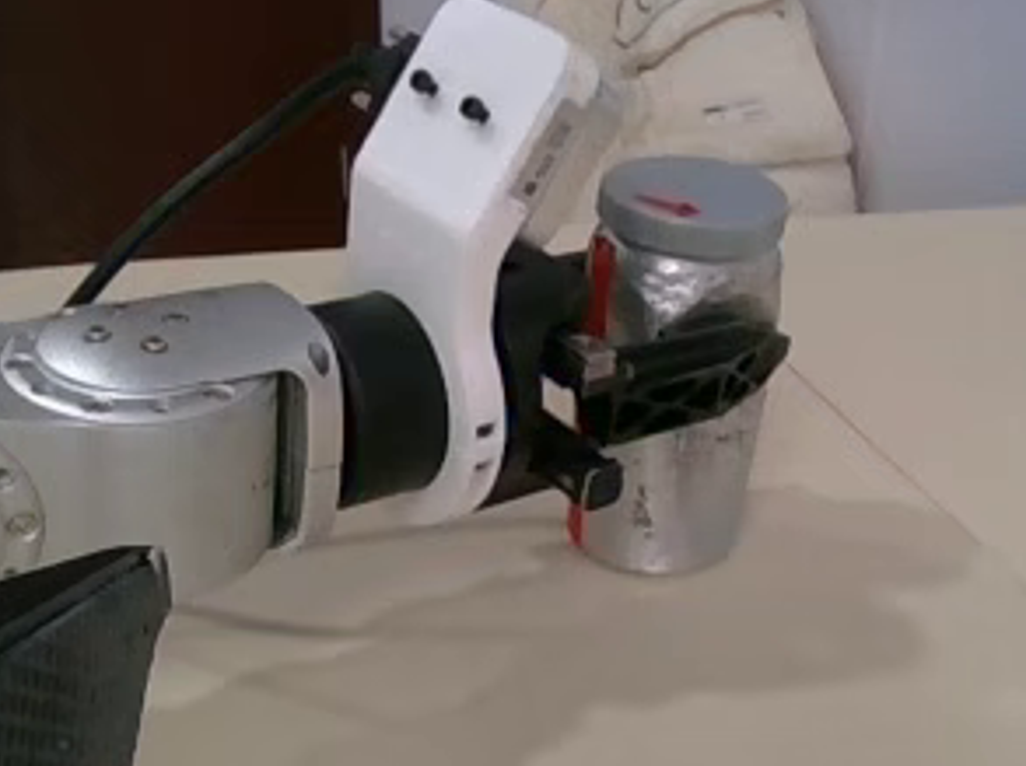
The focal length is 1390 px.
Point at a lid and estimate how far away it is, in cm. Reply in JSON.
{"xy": [674, 208], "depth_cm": 36.7}
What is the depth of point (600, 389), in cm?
33.4
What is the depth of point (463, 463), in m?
0.318
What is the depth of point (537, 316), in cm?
33.1
